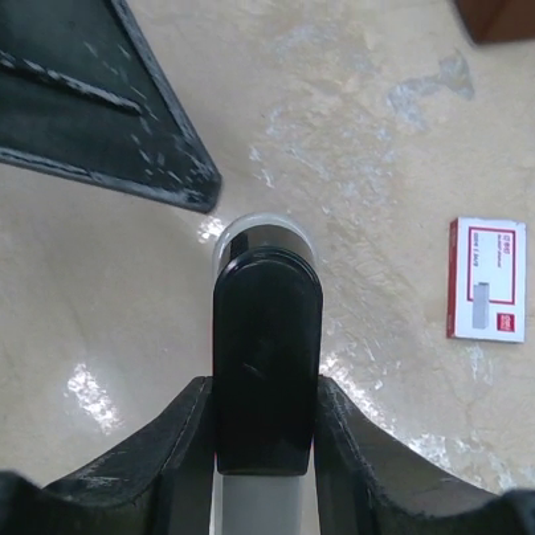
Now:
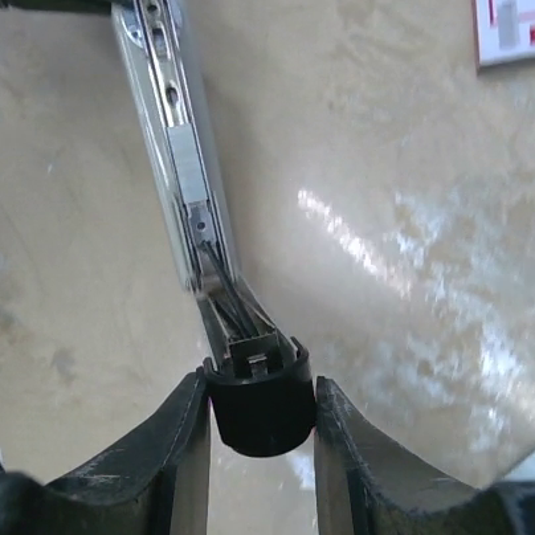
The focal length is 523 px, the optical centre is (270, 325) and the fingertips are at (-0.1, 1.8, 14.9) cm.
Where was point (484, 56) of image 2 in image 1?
[458, 328]
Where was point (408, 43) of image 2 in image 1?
[390, 284]
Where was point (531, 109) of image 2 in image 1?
[486, 381]
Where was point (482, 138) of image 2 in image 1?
[445, 399]
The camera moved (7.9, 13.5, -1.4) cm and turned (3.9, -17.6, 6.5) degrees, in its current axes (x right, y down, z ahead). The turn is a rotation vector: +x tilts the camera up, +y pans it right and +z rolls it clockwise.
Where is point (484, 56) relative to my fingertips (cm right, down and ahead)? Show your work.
Match in image 1: (458, 328)
Lens distortion: small
Corrected for the turn = (458, 328) rotated by (-3.9, 17.6, -6.5) degrees = (671, 332)
Parallax in y = 332 - 56 = 276 px
Pixels from centre = 332 - 325 = 7 px
Depth = (focal length * move down - pixels from centre * move ahead) / parallax = (523 * 13.5 - 7 * (-1.4)) / 276 = (7060.5 - (-9.8)) / 276 = 7070.3 / 276 = 25.6 cm
Right of the camera: about 10.6 cm
Down from the camera: about -13.4 cm
From the fingertips = (right, down, depth) - fingertips = (10.6, -13.4, 25.6) - (-0.1, 1.8, 14.9) = (10.7, -15.2, 10.7) cm
Between the fingers? no
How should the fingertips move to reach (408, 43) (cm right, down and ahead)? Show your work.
Match in image 1: (390, 284)
Lens distortion: small
Corrected for the turn = (390, 284) rotated by (-3.9, 17.6, -6.5) degrees = (573, 292)
Parallax in y = 292 - 43 = 249 px
Pixels from centre = 292 - 325 = -33 px
Depth = (focal length * move down - pixels from centre * move ahead) / parallax = (523 * 13.5 - (-33) * (-1.4)) / 249 = (7060.5 - 46.2) / 249 = 7014.3 / 249 = 28.2 cm
Right of the camera: about 7.6 cm
Down from the camera: about -15.4 cm
From the fingertips = (right, down, depth) - fingertips = (7.6, -15.4, 28.2) - (-0.1, 1.8, 14.9) = (7.7, -17.2, 13.3) cm
Between the fingers? no
